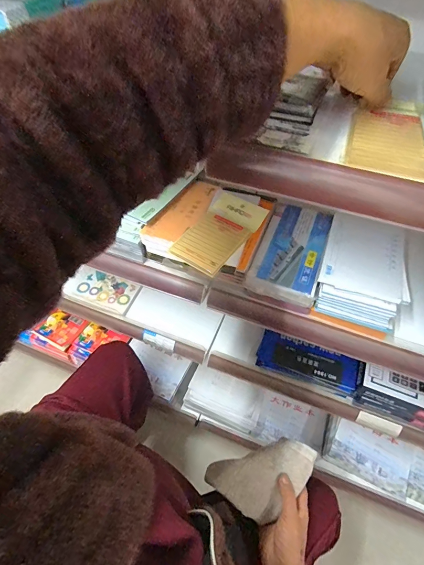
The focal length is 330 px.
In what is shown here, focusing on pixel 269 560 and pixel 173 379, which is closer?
pixel 269 560

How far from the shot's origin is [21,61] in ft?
0.529

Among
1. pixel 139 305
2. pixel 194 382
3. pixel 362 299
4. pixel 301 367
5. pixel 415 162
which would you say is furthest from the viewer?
pixel 194 382

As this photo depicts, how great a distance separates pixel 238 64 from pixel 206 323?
621mm

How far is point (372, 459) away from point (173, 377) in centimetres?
54.4

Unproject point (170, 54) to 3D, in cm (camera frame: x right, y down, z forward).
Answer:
(-2.3, -12.9, 18.3)

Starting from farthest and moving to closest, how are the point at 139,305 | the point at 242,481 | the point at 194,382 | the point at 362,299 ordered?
the point at 194,382 → the point at 139,305 → the point at 242,481 → the point at 362,299

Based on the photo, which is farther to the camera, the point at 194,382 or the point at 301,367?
the point at 194,382

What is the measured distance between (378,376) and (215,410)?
0.429 meters

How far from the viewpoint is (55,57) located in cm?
16.7

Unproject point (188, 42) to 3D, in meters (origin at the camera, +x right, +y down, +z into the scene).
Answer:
(-0.014, -0.137, 0.185)

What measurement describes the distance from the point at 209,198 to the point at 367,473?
763 millimetres

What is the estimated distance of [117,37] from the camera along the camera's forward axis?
17.4 centimetres

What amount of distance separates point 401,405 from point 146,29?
0.662 meters

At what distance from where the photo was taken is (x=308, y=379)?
25.36 inches

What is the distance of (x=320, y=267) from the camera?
1.484ft

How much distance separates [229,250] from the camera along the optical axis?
46.0 cm

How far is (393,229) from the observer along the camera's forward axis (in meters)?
0.484

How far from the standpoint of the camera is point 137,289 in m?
0.804

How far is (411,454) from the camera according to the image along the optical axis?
2.747 feet

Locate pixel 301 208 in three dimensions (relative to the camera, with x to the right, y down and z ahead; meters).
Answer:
(0.149, -0.123, 0.542)

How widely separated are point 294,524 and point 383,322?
1.037 feet

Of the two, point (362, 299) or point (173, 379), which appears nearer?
point (362, 299)
